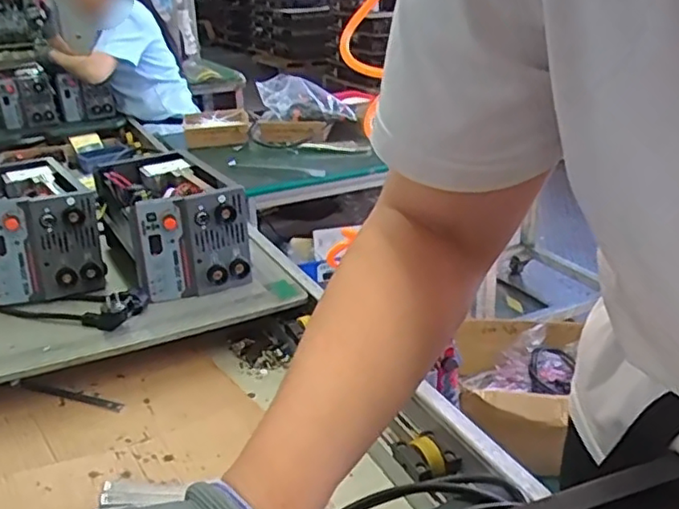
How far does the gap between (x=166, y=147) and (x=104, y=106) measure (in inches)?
15.89

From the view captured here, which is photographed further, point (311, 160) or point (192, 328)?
point (311, 160)

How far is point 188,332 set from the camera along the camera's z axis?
864 mm

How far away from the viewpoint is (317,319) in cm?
36.5

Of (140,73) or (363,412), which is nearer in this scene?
(363,412)

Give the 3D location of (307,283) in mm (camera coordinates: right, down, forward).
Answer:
(-49, 43, 976)

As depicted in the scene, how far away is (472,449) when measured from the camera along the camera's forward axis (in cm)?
66.5

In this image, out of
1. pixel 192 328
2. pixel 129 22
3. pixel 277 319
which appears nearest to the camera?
pixel 192 328

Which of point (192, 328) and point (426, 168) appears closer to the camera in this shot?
point (426, 168)

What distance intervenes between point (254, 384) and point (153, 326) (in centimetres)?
15.7

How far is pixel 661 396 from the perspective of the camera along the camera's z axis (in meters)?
0.383

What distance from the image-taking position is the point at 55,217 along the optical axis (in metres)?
0.891

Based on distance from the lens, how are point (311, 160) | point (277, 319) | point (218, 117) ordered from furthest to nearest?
point (218, 117)
point (311, 160)
point (277, 319)

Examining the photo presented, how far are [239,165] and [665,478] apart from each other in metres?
1.313

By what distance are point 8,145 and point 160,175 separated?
1.125m

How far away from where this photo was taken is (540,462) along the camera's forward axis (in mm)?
1402

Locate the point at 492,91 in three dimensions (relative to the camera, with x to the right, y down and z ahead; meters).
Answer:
(0.068, -0.073, 0.293)

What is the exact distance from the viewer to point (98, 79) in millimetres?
2090

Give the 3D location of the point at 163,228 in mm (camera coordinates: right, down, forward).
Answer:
(-246, -37, 887)

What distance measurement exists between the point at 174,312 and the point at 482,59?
69.9 centimetres

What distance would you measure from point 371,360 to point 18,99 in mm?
1957

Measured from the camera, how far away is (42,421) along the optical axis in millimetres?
789

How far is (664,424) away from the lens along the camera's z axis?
378 millimetres
